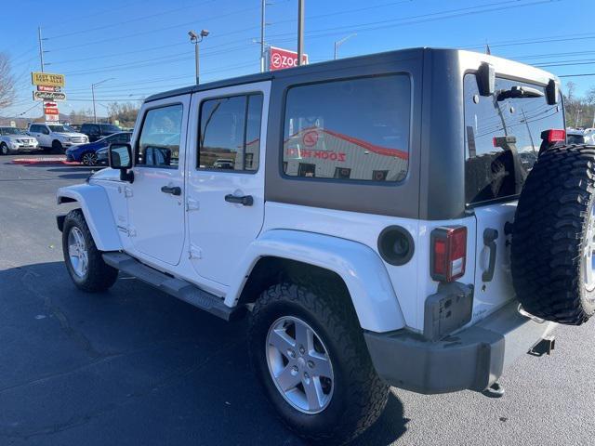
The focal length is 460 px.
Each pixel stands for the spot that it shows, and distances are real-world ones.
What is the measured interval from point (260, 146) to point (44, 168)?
20582 millimetres

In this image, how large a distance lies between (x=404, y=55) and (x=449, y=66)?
212mm

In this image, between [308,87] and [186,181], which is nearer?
[308,87]

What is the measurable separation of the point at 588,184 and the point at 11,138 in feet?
104

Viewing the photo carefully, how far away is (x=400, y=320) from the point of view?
2.25 meters

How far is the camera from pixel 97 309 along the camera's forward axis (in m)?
4.57

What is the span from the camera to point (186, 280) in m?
3.71

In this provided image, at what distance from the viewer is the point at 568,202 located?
214 centimetres

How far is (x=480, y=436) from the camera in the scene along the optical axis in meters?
2.69

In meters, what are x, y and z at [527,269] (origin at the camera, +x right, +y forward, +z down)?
(1.14, 2.28, 0.23)

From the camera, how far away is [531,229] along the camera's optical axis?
7.34 feet

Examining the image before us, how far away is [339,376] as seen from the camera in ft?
7.90

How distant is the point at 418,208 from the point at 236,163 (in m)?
1.44

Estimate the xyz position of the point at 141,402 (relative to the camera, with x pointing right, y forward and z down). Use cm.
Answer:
(-103, 304, 119)

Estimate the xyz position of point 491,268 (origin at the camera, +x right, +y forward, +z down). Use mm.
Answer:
(1015, 2406, 236)

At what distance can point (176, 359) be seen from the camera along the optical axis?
362cm

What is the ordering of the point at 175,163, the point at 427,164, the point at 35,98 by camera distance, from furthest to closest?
the point at 35,98 → the point at 175,163 → the point at 427,164

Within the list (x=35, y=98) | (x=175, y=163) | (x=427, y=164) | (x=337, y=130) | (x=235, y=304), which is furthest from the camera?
(x=35, y=98)

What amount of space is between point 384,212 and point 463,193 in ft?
1.25

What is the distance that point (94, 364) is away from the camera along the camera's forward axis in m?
3.52

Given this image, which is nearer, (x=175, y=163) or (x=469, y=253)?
(x=469, y=253)

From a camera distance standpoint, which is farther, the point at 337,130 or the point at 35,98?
the point at 35,98

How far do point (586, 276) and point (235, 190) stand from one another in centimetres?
211
